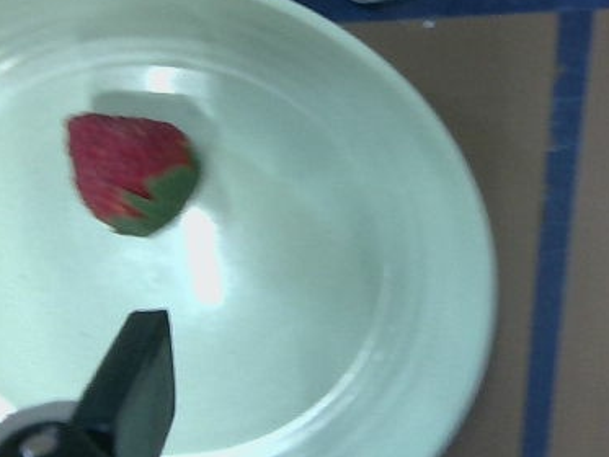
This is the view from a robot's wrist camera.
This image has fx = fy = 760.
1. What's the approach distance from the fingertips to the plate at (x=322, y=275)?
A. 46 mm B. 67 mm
B
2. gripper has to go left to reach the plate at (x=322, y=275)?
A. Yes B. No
A
